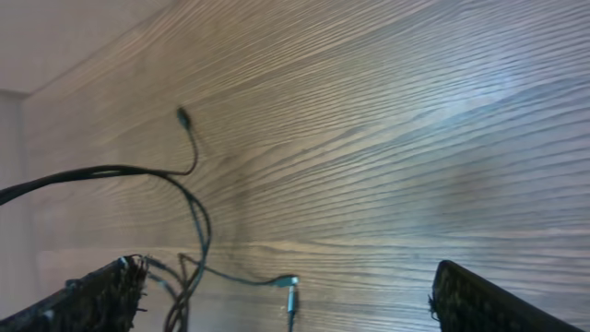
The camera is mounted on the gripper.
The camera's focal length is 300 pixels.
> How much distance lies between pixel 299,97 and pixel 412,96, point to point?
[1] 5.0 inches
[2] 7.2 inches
[1] 5.0 inches
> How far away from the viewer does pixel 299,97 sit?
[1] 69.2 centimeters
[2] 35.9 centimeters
[2] 35.9 centimeters
